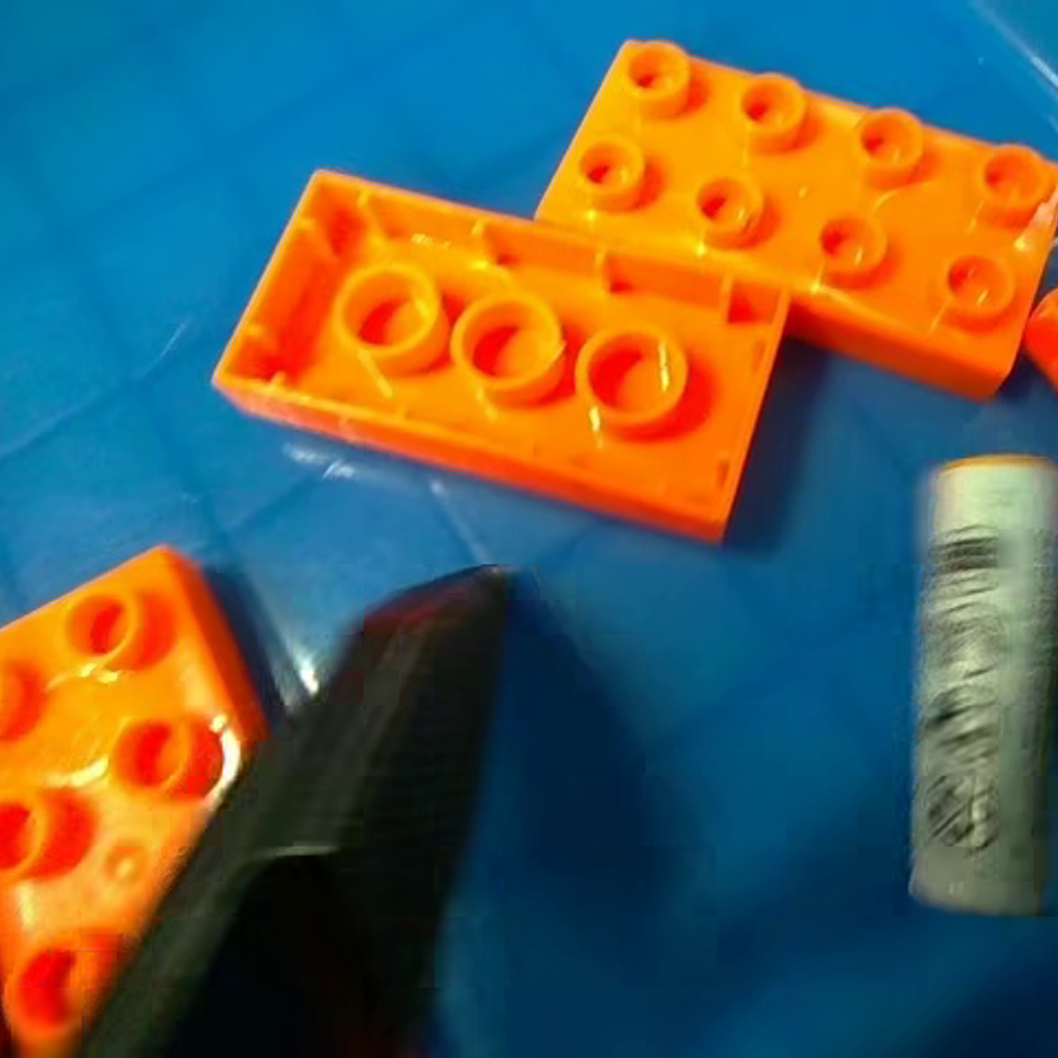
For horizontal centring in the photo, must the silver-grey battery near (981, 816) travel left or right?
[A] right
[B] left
[B] left
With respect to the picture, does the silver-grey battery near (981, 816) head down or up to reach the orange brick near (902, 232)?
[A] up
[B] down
[A] up
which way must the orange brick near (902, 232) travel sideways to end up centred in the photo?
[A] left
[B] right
[A] left
